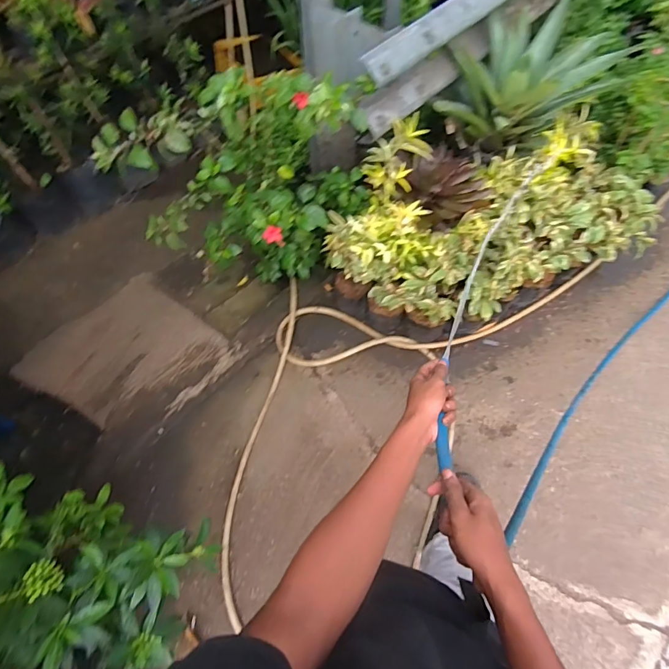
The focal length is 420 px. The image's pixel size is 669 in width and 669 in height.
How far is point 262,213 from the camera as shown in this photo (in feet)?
4.58

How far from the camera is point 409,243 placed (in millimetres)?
1538

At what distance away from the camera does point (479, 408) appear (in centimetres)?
156.0

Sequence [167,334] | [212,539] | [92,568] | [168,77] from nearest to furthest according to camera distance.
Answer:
[92,568], [212,539], [167,334], [168,77]

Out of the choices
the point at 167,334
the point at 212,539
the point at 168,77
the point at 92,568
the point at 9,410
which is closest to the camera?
the point at 92,568

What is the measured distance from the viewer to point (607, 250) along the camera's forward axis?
5.183 ft

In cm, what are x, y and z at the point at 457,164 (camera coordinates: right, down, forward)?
(53.1, -73.7, 179.4)

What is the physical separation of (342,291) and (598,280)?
1.12 m

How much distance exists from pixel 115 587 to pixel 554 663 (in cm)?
71.3

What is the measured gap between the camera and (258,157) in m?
1.48

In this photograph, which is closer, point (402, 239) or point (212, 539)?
point (212, 539)

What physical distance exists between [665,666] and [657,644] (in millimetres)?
50

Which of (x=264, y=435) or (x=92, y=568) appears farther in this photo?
(x=264, y=435)

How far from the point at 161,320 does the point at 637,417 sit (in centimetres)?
187.8

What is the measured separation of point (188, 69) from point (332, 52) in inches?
51.32

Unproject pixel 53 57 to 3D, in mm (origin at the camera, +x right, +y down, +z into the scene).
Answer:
(-1319, -1307, 1936)

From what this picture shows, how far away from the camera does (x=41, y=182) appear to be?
2224 mm

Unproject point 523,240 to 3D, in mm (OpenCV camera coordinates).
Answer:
(720, -359, 1594)

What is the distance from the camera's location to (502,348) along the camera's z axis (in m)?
1.66

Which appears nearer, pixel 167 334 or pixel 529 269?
pixel 529 269

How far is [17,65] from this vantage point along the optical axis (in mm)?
1900

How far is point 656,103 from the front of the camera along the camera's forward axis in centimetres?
141.7

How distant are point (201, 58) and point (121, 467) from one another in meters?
2.13
